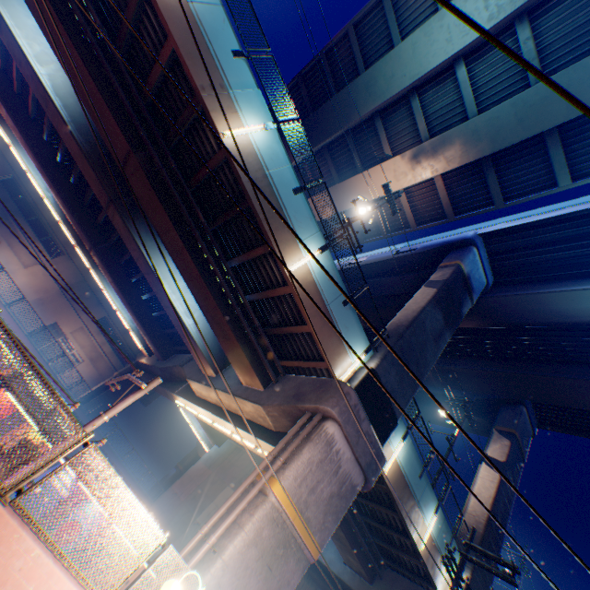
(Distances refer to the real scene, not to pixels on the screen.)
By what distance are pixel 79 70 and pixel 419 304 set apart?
1797 cm

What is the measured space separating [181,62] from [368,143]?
16105 millimetres

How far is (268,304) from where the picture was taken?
1309 centimetres

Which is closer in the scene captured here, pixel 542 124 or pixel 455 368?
pixel 542 124

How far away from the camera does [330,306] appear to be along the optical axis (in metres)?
12.1

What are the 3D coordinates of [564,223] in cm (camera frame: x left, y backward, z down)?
(-1630, -1783, -432)

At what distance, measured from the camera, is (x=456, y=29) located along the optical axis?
14.8 meters

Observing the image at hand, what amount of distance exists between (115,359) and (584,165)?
51677 millimetres

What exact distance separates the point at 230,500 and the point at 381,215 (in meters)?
21.9

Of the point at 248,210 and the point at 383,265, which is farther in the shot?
the point at 383,265

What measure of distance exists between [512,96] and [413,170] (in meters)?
5.78

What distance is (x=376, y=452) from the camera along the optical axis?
11.8 meters

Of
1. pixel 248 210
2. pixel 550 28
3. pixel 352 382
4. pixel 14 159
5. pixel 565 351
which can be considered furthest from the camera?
pixel 14 159

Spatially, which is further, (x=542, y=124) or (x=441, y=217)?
(x=441, y=217)

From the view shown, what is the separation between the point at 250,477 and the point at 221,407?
810 cm

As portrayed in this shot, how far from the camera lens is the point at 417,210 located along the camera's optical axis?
22219 millimetres

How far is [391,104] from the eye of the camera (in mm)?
19828

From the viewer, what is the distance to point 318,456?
33.0 feet

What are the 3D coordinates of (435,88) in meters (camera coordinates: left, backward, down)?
(-8.44, -17.72, -12.38)

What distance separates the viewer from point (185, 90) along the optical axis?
33.3 feet

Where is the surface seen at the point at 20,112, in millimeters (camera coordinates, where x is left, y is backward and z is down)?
(20555, -22109, -13646)

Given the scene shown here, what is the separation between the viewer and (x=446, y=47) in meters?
15.4

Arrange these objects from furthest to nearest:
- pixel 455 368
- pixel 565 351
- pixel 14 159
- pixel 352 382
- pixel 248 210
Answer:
pixel 14 159 → pixel 455 368 → pixel 565 351 → pixel 352 382 → pixel 248 210
